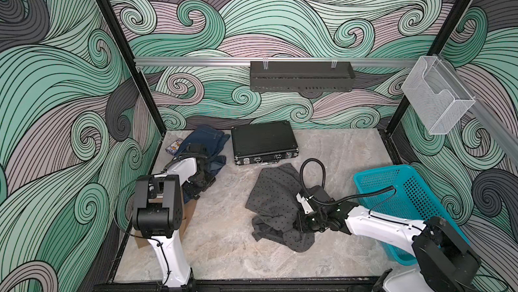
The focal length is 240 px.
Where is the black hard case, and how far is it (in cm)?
(262, 141), 112.9 cm
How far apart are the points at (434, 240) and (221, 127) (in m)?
0.991
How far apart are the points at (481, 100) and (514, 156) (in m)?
0.210
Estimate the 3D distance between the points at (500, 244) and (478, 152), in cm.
27.7
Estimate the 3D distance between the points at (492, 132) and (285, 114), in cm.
77.6
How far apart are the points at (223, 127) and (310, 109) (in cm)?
45.8
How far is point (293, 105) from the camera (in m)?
1.176
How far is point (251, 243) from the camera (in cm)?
87.6
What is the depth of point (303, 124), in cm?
124.6
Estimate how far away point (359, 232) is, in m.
0.596
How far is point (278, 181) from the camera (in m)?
0.988
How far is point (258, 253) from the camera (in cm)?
84.8
